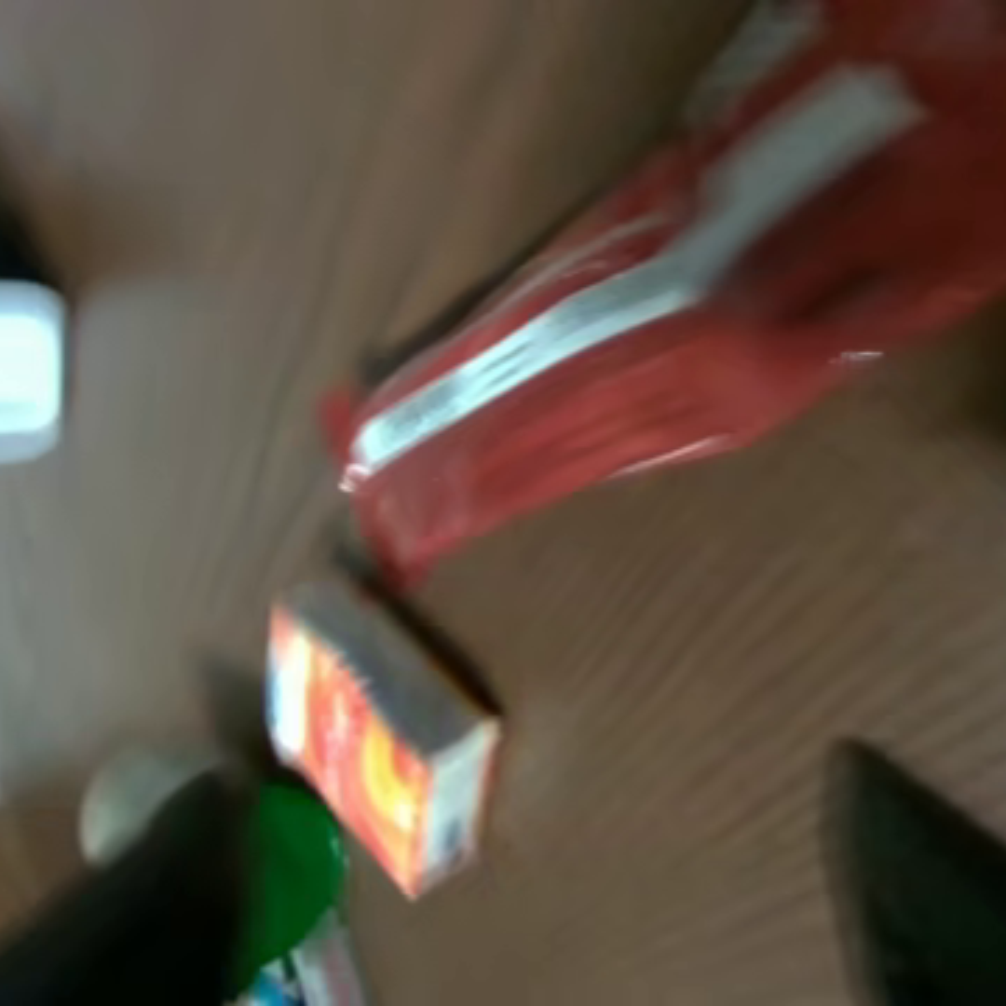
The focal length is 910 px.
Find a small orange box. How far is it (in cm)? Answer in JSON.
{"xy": [381, 727], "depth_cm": 22.7}
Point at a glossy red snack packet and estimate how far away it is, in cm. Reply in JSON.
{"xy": [892, 183], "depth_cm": 11.4}
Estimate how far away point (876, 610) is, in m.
0.149
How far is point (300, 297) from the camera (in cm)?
25.7
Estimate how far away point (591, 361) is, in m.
0.162
